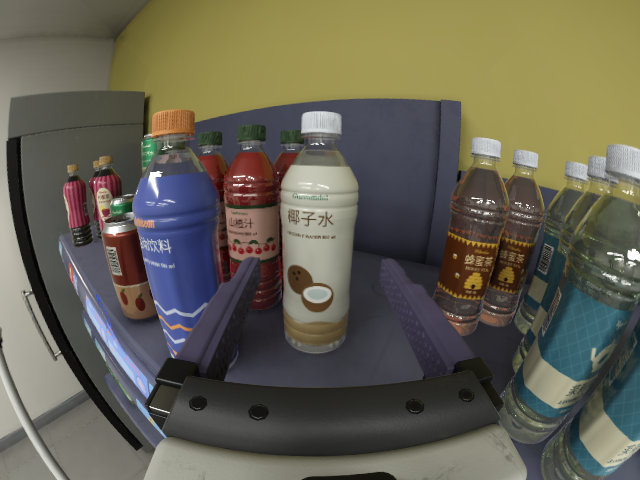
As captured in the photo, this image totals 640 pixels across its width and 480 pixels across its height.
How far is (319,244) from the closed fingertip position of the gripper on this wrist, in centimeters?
2.7

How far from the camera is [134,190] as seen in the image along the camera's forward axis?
0.863 metres

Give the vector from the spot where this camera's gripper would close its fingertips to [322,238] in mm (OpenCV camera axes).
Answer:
(1, -21, 19)

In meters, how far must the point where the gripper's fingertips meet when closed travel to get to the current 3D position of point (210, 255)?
0.078

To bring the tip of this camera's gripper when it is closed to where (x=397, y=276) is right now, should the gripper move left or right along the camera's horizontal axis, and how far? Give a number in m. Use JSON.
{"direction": "right", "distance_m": 0.044}

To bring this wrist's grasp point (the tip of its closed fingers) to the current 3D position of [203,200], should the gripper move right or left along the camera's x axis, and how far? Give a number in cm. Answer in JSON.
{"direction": "left", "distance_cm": 7.5}

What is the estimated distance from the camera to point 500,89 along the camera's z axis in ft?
1.075

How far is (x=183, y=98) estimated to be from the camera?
706 mm

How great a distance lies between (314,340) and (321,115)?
0.189m

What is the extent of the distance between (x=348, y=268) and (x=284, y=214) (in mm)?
70

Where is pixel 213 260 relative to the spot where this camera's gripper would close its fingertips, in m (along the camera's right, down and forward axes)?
(-0.076, -0.005, 0.001)

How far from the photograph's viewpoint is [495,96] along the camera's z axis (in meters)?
0.338

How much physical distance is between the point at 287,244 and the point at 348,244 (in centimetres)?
4.9

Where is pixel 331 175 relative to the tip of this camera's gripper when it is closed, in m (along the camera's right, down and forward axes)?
(0.008, -0.066, 0.009)

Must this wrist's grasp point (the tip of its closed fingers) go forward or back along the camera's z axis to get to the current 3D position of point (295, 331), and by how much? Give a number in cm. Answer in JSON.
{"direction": "forward", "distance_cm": 5.3}

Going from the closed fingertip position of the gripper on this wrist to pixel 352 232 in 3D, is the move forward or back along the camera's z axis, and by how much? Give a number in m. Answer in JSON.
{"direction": "forward", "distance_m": 0.036}

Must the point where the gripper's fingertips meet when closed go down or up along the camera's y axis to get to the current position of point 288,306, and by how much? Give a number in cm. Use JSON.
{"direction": "down", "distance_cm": 3.9}

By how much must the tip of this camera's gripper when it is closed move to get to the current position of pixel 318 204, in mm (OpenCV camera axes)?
(-2, -45, 10)

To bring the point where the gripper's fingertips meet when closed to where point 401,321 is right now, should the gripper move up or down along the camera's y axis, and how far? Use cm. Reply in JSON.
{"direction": "down", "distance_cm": 2.3}

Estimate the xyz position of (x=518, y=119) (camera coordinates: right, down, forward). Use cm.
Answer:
(37.1, -22.5, 32.9)
